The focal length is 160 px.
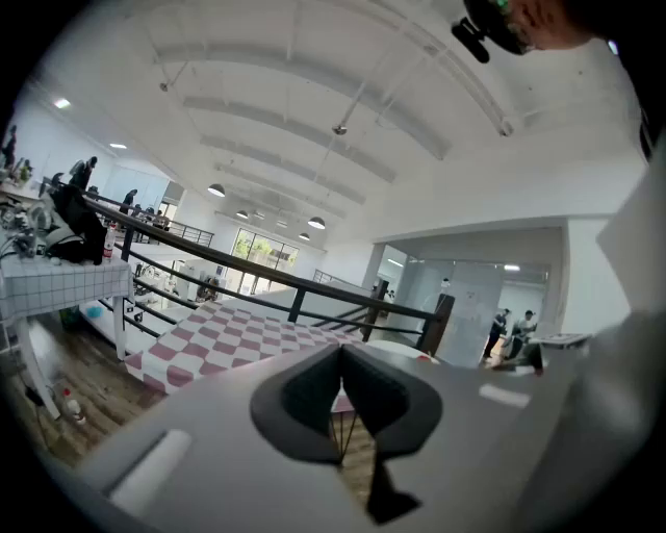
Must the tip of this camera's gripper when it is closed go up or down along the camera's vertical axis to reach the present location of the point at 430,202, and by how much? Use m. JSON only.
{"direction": "up", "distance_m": 1.090}

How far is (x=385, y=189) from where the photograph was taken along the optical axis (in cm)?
369.3

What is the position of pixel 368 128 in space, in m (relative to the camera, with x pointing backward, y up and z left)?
(-2.231, 2.447, -0.579)

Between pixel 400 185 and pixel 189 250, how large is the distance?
3740mm

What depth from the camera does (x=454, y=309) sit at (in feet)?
10.44

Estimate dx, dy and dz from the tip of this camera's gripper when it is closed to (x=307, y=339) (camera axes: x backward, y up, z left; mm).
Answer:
(-690, -344, 163)

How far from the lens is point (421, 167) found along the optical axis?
257.8cm

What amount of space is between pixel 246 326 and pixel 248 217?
5943 millimetres

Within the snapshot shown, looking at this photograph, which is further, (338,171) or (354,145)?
(338,171)

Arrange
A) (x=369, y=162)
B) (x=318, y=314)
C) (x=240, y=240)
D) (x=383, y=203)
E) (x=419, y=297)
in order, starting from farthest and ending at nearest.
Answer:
(x=240, y=240) > (x=419, y=297) > (x=383, y=203) > (x=369, y=162) > (x=318, y=314)

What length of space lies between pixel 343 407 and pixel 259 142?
4.86m

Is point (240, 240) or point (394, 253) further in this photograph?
point (240, 240)

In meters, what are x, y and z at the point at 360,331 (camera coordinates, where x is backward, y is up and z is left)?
(-2.967, -1.290, -0.483)

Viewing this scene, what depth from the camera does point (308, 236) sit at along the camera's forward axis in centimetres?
595.4

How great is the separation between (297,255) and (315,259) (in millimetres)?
738

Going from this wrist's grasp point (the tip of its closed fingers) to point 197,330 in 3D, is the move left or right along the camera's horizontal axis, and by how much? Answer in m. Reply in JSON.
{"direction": "left", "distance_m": 0.548}

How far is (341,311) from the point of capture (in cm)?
279.7

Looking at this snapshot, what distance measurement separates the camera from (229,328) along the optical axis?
0.60 metres

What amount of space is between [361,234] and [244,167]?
4.21 metres

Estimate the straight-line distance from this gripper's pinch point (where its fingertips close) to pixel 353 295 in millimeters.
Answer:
1082

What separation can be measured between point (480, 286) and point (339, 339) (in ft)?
11.94

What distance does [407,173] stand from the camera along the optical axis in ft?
9.83

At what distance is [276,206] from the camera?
5.40 metres

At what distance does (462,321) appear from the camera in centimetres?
290.0

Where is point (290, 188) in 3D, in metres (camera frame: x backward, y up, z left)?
(-4.830, 2.590, 1.508)

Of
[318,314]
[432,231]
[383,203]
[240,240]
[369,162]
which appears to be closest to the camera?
[318,314]

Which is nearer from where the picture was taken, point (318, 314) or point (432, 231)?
point (318, 314)
